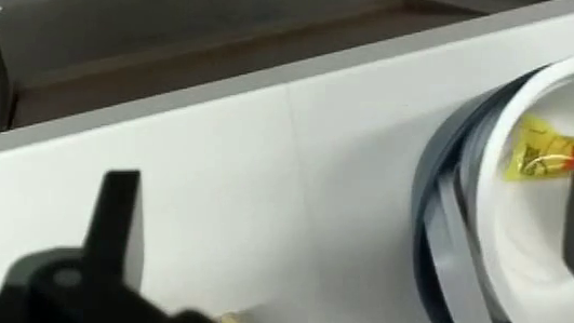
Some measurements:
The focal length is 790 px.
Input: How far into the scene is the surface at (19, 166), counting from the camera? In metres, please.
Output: About 0.38 metres.
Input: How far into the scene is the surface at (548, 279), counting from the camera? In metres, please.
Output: About 0.45 metres.
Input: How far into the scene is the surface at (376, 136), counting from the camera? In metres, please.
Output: About 0.44 metres.
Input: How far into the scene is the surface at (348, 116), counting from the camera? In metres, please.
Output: About 0.43 metres.
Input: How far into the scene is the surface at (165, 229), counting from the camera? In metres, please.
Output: About 0.42 metres.
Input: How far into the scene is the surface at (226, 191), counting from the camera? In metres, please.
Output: About 0.42 metres.
